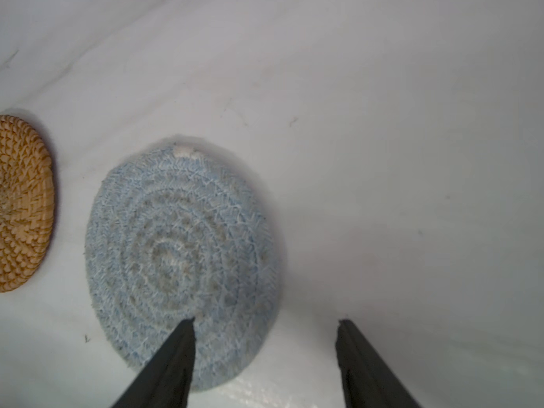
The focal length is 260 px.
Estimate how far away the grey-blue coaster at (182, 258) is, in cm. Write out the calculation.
True span ≈ 10.6 cm
Opposite edges: (132, 157), (234, 377)
Span in the image = √((234 - 132)² + (377 - 157)²) = 242 px
Depth = focal length × true span / span in the image = 260 × 10.6 / 242 = 11.4 cm
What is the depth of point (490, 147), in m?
0.085
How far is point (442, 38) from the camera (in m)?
0.090
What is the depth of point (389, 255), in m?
0.094
